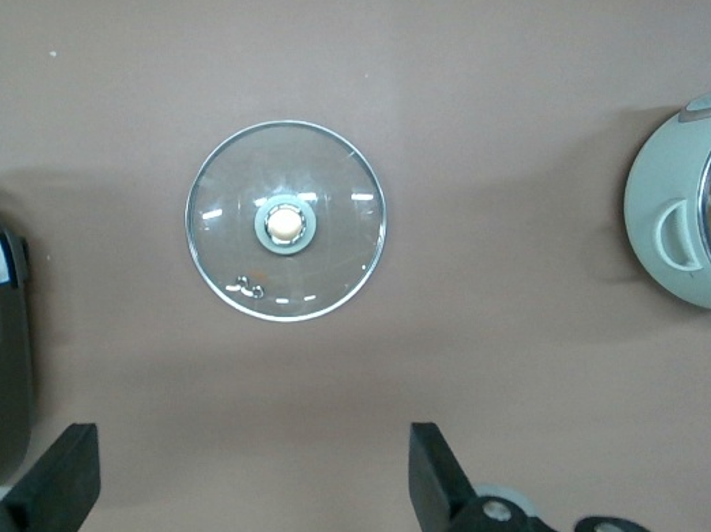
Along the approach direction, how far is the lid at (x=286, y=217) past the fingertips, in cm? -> Approximately 43 centimeters
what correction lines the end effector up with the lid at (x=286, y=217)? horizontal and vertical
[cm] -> 1 centimeter right and 5 centimeters up
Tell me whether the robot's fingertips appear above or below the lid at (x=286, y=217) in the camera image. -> Below
